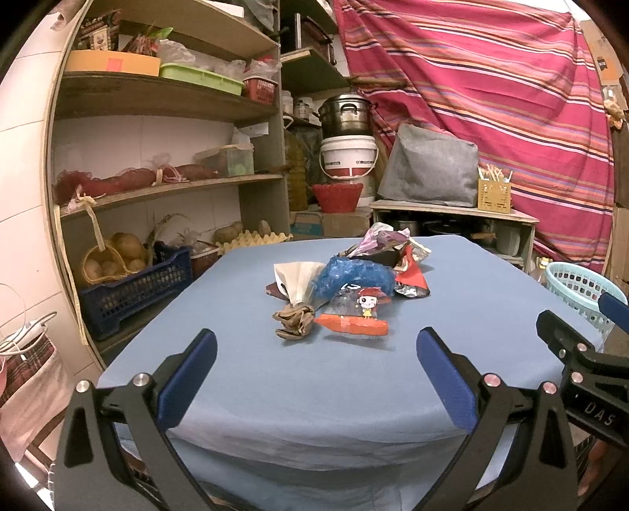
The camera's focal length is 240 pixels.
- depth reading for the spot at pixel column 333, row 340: 28.8 cm
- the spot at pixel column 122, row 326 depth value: 42.4 cm
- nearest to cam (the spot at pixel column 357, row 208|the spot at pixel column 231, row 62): the spot at pixel column 231, row 62
